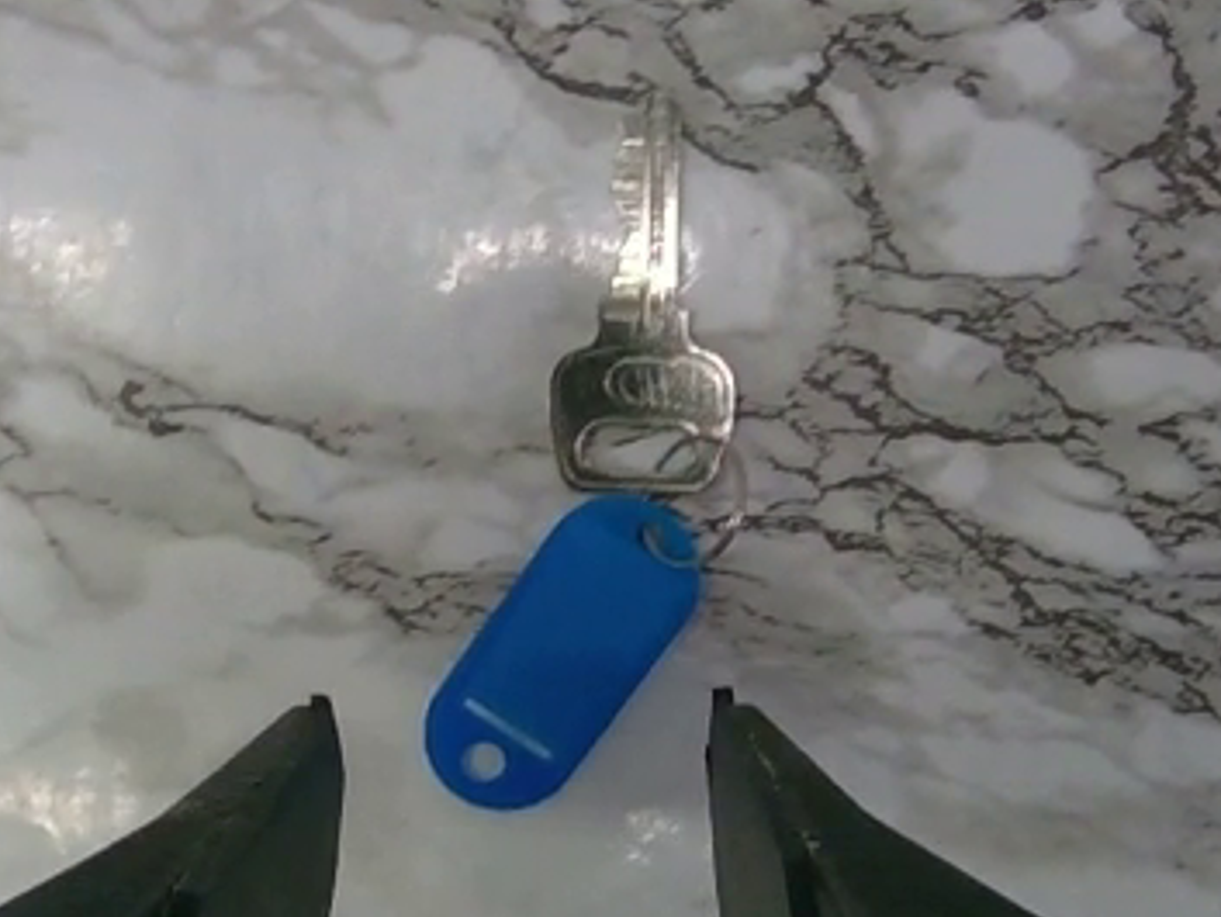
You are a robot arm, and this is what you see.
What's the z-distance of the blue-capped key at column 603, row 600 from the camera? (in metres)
Somewhere near 0.184 m.
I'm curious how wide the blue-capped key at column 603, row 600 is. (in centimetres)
2.2 cm or so.
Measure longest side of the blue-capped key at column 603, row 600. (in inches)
Maybe 1.9 in.
